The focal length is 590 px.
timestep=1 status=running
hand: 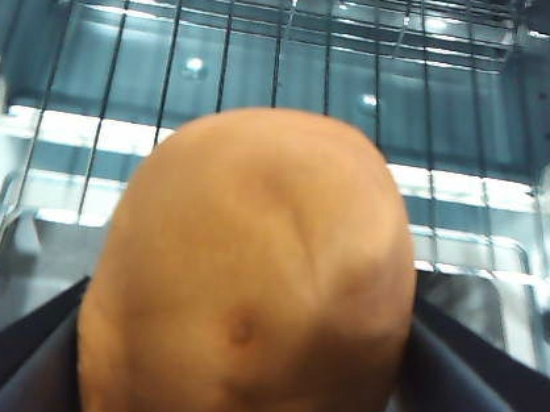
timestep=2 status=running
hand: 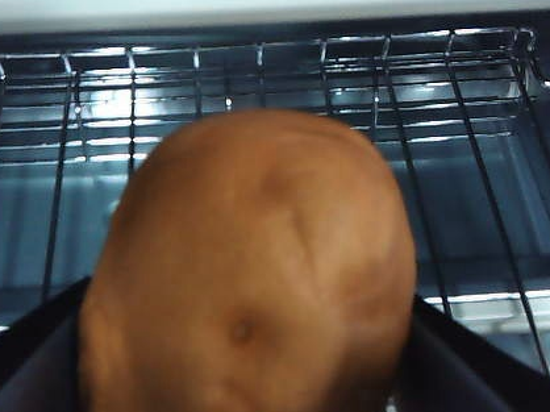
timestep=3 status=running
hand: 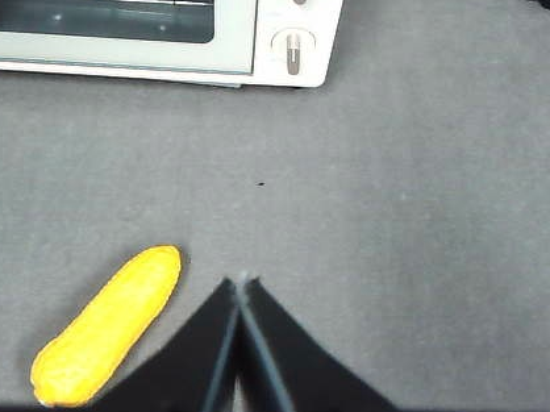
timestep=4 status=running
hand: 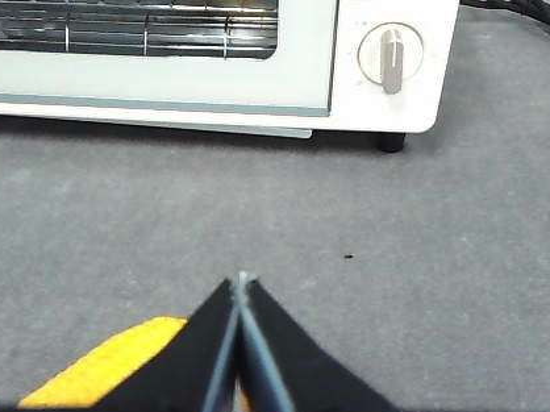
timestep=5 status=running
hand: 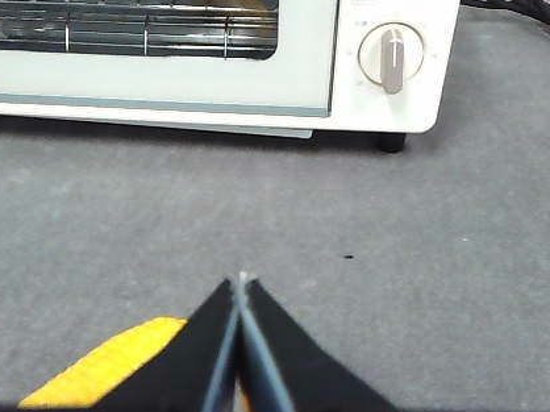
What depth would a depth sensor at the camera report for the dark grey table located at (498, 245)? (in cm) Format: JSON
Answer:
{"answer_cm": 33.1}
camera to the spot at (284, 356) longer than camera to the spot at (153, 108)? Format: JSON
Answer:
{"answer": false}
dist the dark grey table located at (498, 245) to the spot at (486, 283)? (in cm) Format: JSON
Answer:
{"answer_cm": 3.4}
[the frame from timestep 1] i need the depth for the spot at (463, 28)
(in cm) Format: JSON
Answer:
{"answer_cm": 34.1}
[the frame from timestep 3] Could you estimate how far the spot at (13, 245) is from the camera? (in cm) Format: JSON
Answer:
{"answer_cm": 45.5}
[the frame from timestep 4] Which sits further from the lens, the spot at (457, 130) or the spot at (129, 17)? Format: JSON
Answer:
{"answer": "spot at (457, 130)"}
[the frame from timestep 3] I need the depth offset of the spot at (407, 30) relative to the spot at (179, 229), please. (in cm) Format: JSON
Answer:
{"answer_cm": 14.0}
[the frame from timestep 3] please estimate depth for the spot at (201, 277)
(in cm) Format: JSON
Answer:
{"answer_cm": 45.9}
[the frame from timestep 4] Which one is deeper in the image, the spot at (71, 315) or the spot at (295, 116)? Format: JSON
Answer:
{"answer": "spot at (295, 116)"}
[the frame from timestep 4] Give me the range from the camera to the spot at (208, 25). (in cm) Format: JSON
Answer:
{"answer_cm": 34.2}
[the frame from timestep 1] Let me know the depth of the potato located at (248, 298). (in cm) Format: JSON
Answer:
{"answer_cm": 8.5}
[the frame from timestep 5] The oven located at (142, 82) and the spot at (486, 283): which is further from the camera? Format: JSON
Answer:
{"answer": "oven located at (142, 82)"}
